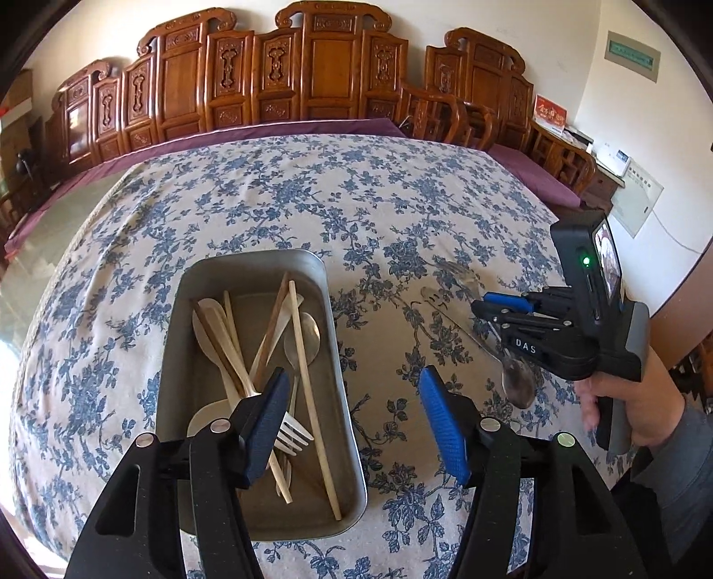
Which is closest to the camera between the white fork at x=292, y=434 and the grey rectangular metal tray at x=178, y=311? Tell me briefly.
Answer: The white fork is closer to the camera.
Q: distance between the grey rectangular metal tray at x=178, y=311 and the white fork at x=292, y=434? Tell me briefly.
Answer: Straight line: 0.126 meters.
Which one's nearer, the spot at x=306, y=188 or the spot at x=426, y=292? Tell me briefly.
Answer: The closer one is the spot at x=426, y=292.
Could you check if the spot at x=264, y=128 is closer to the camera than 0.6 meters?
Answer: No.
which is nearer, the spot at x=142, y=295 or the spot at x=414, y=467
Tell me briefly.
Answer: The spot at x=414, y=467 is in front.
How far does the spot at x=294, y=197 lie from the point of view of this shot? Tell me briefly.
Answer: About 0.372 meters.
